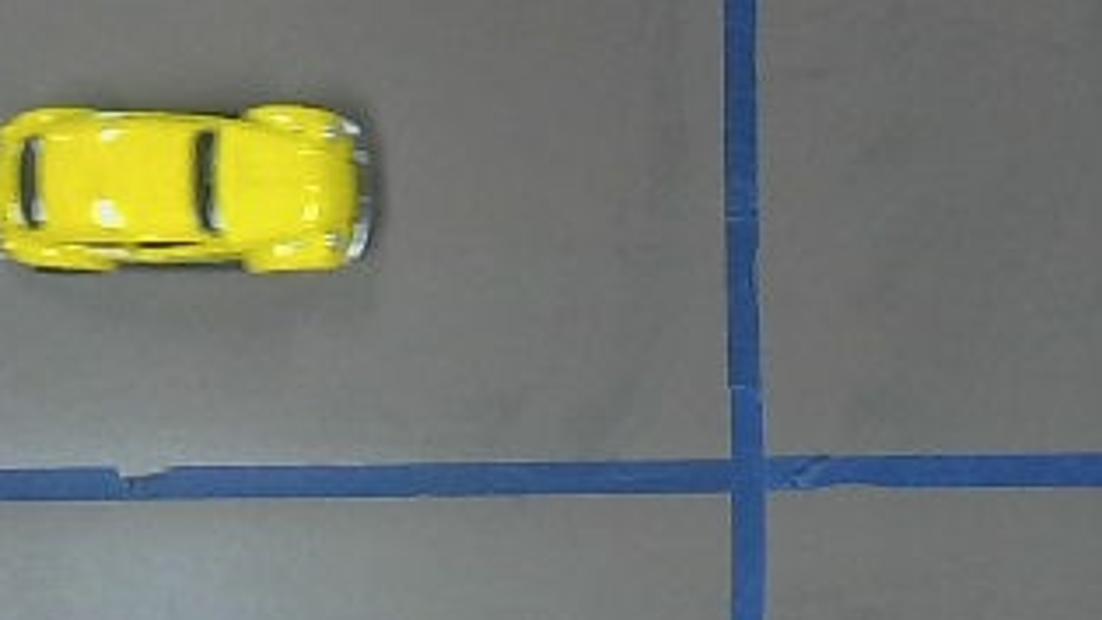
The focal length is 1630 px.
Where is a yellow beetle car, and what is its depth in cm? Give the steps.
Pixel: (89, 190)
Endpoints: (173, 113), (173, 264)
Size in pixels = 264 − 113 = 151 px
Physical size ≈ 4.3 cm
Depth = focal length × physical size / size in pixels = 1630 × 4.3 / 151 = 46.4 cm
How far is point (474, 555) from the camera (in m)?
0.496
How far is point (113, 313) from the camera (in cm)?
49.3
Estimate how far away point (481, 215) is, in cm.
49.1
